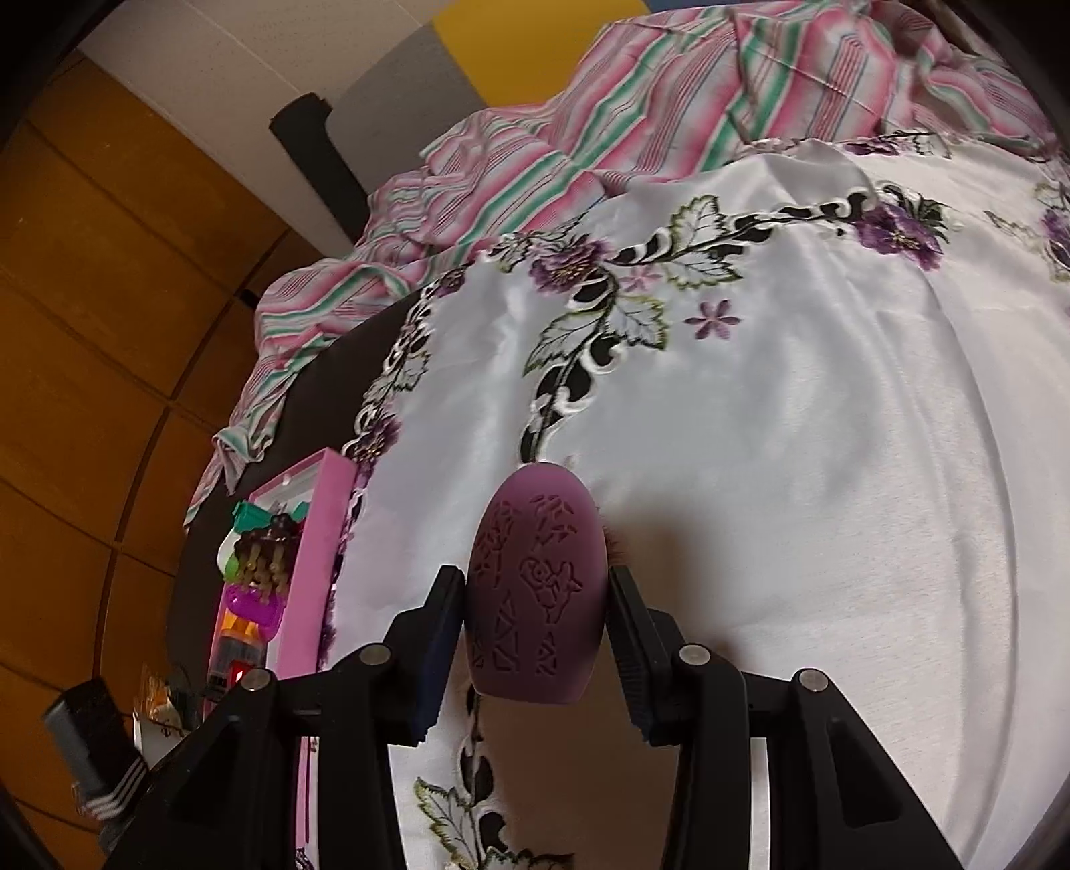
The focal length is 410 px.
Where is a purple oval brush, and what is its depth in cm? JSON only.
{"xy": [536, 569], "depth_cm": 10.7}
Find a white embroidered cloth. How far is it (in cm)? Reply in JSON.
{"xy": [808, 403], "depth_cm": 14.2}
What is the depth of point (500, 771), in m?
0.133
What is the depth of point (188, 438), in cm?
76.5
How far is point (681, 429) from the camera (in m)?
0.168
